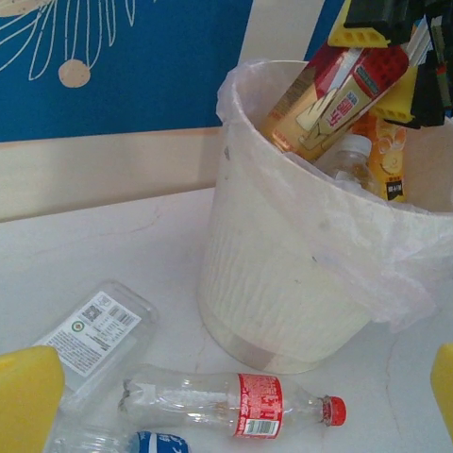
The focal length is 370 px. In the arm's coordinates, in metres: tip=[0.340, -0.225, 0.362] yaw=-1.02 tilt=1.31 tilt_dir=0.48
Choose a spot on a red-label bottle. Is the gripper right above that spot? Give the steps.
Red-label bottle: pixel (244, 407)
Where the gripper would land: below the image
Error right in the image ≈ 0.074 m
Error up in the image ≈ 0.112 m
Image right, in the arm's axes = (cos(yaw), sin(yaw)) = (cos(-1.02), sin(-1.02)) = (0.523, -0.852)
Image up, in the arm's axes = (-sin(yaw), cos(yaw)) = (0.852, 0.523)
Move = error right × image right + error up × image up = 0.074 × (0.523, -0.852) + 0.112 × (0.852, 0.523) = (0.134, -0.004) m
Target = tip + move = (0.340, -0.225) + (0.134, -0.004) = (0.474, -0.229) m
Length of the move = √(0.134² + (-0.004)²) = 0.134 m
Lined up (within 0.02 m)? 0.134 ≥ 0.02, so no
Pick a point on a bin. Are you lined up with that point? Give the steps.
Bin: pixel (297, 275)
Where the gripper would land: below the image
Error right in the image ≈ 0.082 m
Error up in the image ≈ 0.162 m
Image right, in the arm's axes = (cos(yaw), sin(yaw)) = (cos(-1.02), sin(-1.02)) = (0.523, -0.852)
Image up, in the arm's axes = (-sin(yaw), cos(yaw)) = (0.852, 0.523)
Move = error right × image right + error up × image up = 0.082 × (0.523, -0.852) + 0.162 × (0.852, 0.523) = (0.181, 0.015) m
Target = tip + move = (0.340, -0.225) + (0.181, 0.015) = (0.521, -0.210) m
Length of the move = √(0.181² + 0.015²) = 0.182 m
Lined up (within 0.02 m)? 0.182 ≥ 0.02, so no
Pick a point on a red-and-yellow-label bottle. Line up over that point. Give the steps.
Red-and-yellow-label bottle: pixel (334, 100)
Where the gripper would land: below the image
Error right in the image ≈ 0.086 m
Error up in the image ≈ 0.262 m
Image right, in the arm's axes = (cos(yaw), sin(yaw)) = (cos(-1.02), sin(-1.02)) = (0.523, -0.852)
Image up, in the arm's axes = (-sin(yaw), cos(yaw)) = (0.852, 0.523)
Move = error right × image right + error up × image up = 0.086 × (0.523, -0.852) + 0.262 × (0.852, 0.523) = (0.268, 0.064) m
Target = tip + move = (0.340, -0.225) + (0.268, 0.064) = (0.608, -0.161) m
Length of the move = √(0.268² + 0.064²) = 0.276 m
Lined up before the move (within 0.02 m)? 0.276 ≥ 0.02, so no
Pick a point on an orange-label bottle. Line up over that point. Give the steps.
Orange-label bottle: pixel (390, 156)
Where the gripper would land: below the image
Error right in the image ≈ 0.193 m
Error up in the image ≈ 0.320 m
Image right, in the arm's axes = (cos(yaw), sin(yaw)) = (cos(-1.02), sin(-1.02)) = (0.523, -0.852)
Image up, in the arm's axes = (-sin(yaw), cos(yaw)) = (0.852, 0.523)
Move = error right × image right + error up × image up = 0.193 × (0.523, -0.852) + 0.320 × (0.852, 0.523) = (0.374, 0.003) m
Target = tip + move = (0.340, -0.225) + (0.374, 0.003) = (0.714, -0.222) m
Length of the move = √(0.374² + 0.003²) = 0.374 m
Lined up before the move (within 0.02 m)? 0.374 ≥ 0.02, so no
